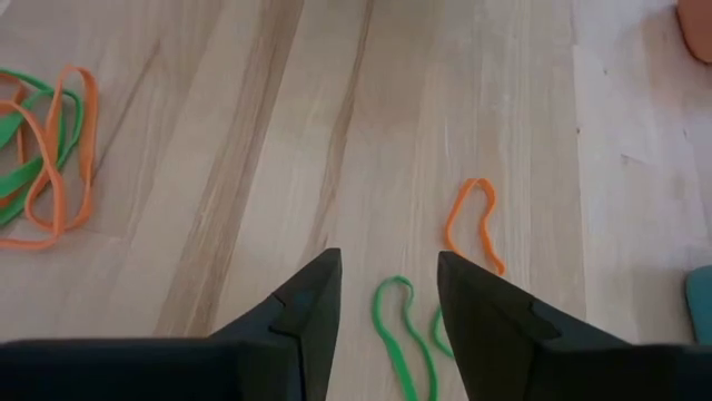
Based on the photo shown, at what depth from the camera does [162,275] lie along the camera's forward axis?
0.171 meters

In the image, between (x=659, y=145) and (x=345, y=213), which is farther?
(x=659, y=145)

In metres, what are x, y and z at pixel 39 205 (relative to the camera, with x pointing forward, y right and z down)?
(0.162, -0.146, 0.002)

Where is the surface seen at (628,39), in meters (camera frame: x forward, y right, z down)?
(0.354, 0.267, -0.161)

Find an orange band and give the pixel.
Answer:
[473,223]

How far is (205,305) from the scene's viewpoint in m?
0.174

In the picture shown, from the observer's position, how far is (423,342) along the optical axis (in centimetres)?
20.2

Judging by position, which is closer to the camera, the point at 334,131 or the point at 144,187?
the point at 144,187

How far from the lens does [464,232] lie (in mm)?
231

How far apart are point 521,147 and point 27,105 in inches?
11.62

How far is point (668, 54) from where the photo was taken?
1.211 feet

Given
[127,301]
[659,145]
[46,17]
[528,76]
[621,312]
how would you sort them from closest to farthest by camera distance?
[127,301] → [46,17] → [621,312] → [528,76] → [659,145]

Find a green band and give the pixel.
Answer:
(403, 333)

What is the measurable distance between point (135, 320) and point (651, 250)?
1.160 feet

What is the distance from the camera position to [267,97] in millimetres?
214

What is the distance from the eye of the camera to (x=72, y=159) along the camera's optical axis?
0.172 meters

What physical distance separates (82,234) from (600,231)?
327mm

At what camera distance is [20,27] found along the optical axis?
0.597ft

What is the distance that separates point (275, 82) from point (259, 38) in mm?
32
